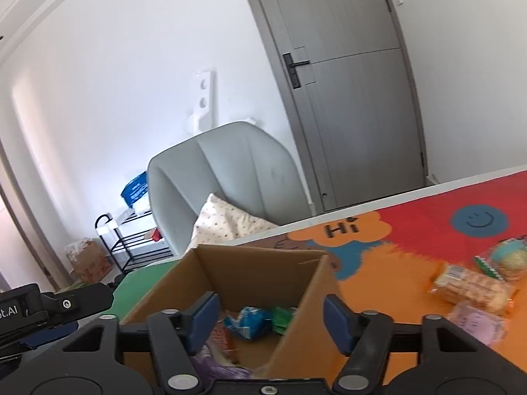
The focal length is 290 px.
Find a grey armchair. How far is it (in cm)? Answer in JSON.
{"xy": [230, 183], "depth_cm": 91.9}
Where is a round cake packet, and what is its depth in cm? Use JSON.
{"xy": [511, 258], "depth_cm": 23.8}
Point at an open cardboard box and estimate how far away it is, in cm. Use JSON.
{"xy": [244, 268], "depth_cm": 28.9}
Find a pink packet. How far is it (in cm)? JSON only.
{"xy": [479, 322], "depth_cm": 19.7}
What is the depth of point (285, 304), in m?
0.29
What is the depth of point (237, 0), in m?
1.37
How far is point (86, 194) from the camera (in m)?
2.08
